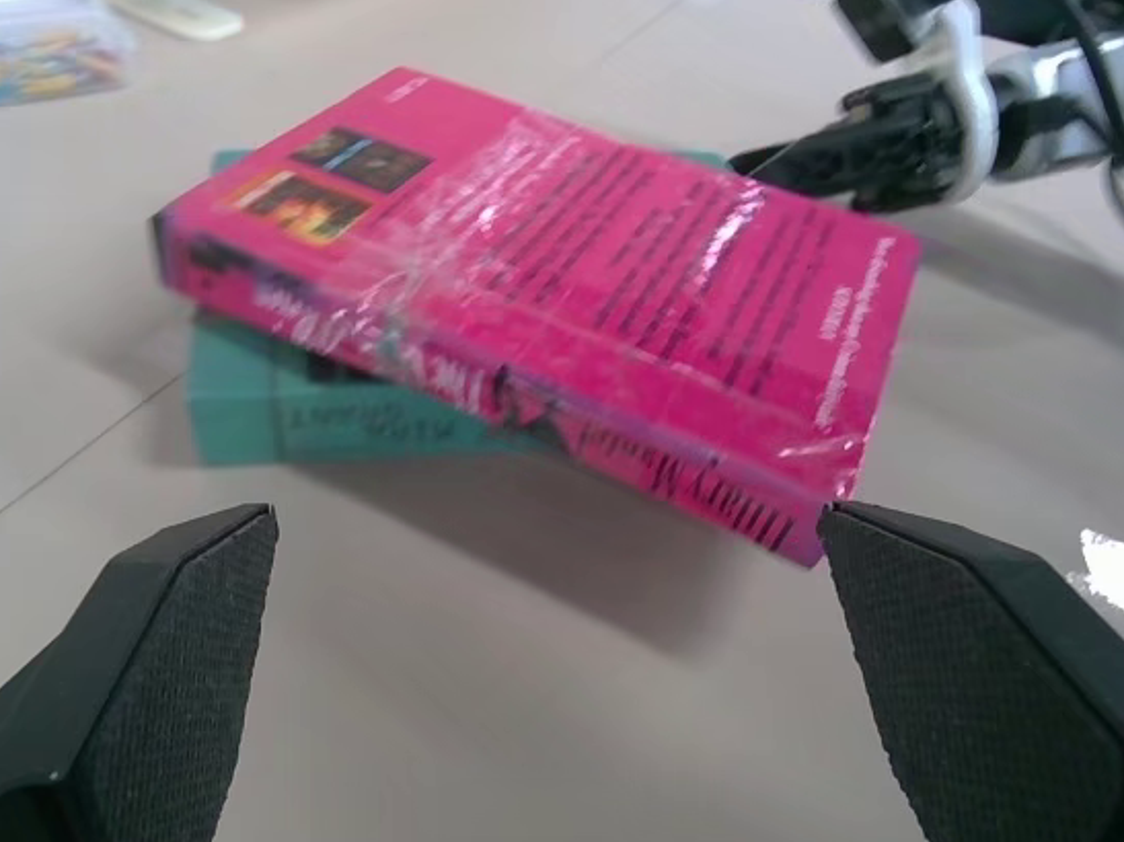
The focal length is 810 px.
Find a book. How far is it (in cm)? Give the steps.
Position in the image: (635, 243)
Edge pixels: (265, 146), (875, 407)
Size in the image = √((875 − 265)² + (407 − 146)²) = 663 px
Actual size ≈ 22.1 cm
Depth = focal length × actual size ÷ size in the image = 810 × 22.1 ÷ 663 = 27.0 cm
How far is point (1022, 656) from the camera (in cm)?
6.5
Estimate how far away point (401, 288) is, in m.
0.24
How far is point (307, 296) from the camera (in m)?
0.24
